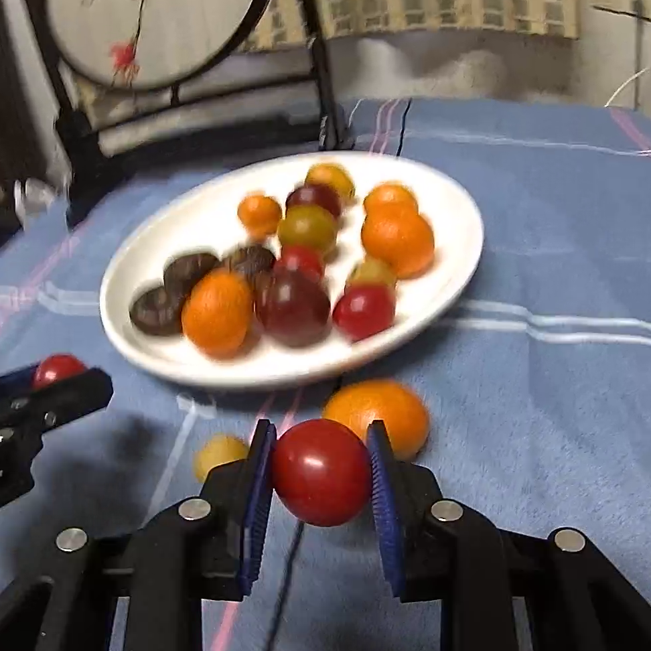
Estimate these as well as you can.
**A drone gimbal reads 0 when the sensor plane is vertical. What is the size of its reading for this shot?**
about 43°

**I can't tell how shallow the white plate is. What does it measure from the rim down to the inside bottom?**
about 3 cm

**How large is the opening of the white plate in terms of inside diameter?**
about 25 cm

